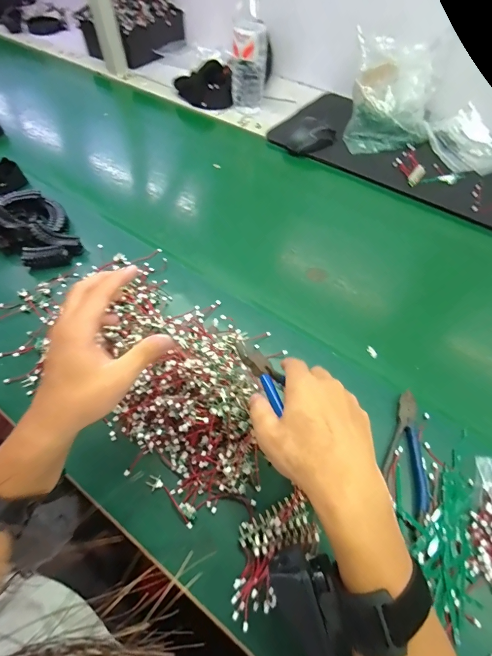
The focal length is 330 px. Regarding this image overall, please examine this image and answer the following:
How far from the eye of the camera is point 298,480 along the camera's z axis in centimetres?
23.0

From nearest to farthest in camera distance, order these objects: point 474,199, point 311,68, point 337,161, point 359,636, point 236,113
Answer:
point 359,636, point 474,199, point 337,161, point 236,113, point 311,68

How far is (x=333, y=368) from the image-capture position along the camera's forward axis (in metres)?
0.44

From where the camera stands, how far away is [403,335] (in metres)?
0.70

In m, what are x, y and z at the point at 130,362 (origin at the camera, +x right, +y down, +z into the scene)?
(-0.096, 0.029, 0.278)

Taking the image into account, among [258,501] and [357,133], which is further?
[357,133]

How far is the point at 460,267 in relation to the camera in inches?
24.80

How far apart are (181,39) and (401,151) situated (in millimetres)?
788

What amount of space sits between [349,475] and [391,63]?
852 mm

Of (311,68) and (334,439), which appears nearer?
(334,439)

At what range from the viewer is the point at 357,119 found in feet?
2.33

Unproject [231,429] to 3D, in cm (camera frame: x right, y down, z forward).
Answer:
(-1.6, 10.8, 35.6)

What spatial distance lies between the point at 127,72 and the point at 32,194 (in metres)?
0.59

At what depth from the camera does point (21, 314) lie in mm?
467

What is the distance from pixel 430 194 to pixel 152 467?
0.67m

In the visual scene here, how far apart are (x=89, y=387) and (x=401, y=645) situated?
25.8 cm

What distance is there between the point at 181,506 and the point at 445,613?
0.836 feet

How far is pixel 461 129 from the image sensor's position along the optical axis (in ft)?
2.43

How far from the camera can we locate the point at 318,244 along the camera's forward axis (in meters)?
0.81

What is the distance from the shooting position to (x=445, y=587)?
0.30 meters

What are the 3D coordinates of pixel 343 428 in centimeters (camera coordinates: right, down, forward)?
(7.0, 7.2, 23.9)

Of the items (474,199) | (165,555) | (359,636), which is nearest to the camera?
(359,636)

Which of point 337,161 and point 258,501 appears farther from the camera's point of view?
point 337,161
